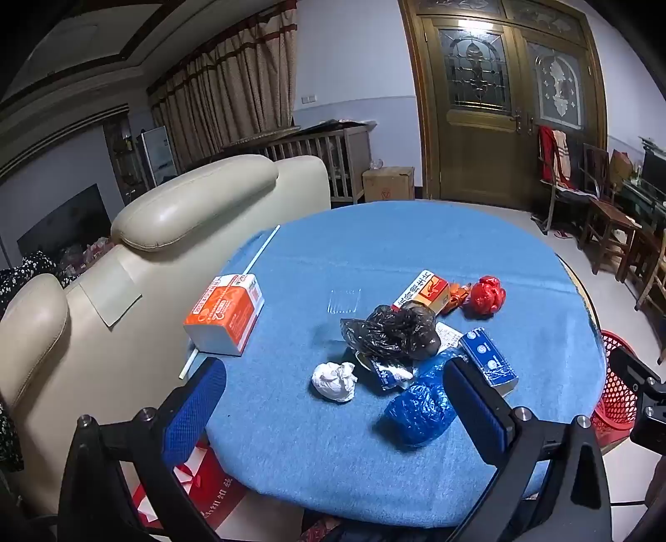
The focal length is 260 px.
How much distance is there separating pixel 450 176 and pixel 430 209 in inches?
83.32

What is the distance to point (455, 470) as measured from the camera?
200mm

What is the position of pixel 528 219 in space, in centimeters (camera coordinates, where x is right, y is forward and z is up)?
(200.6, 198.1, 68.8)

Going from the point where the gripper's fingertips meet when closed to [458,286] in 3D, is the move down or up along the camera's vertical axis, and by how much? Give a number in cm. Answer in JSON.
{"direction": "up", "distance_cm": 3.4}

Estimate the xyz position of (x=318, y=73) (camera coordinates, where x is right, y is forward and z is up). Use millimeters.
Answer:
(-154, 2106, 2362)

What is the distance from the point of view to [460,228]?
2.063ft

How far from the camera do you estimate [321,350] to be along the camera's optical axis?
376 mm

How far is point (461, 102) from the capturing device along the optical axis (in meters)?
1.818

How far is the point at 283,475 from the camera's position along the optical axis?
22.7cm

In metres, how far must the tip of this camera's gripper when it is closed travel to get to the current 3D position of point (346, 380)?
0.170

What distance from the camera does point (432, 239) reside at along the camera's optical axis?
1.966 ft

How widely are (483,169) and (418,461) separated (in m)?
2.849

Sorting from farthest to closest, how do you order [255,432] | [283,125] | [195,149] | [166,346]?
[195,149] → [283,125] → [166,346] → [255,432]

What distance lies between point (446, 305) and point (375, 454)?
252 mm

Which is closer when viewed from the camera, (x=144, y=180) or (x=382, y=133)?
(x=382, y=133)

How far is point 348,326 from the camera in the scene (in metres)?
0.310

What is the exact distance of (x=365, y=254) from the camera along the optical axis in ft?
1.911

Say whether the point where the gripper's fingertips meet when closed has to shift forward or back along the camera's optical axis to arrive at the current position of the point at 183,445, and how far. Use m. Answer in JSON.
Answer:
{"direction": "back", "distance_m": 0.064}

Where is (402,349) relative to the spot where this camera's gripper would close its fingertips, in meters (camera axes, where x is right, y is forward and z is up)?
(0.082, 0.157, -0.039)

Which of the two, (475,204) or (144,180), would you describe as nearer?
(475,204)

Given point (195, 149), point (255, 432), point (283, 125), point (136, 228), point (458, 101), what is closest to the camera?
point (255, 432)

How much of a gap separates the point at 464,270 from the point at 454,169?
243.7cm

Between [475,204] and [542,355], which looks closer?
[542,355]

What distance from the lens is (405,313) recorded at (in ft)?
1.034

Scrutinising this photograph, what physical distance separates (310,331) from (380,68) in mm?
2775

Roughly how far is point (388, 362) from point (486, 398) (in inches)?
8.95

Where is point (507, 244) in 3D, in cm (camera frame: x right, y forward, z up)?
(44.4, 53.4, 10.5)
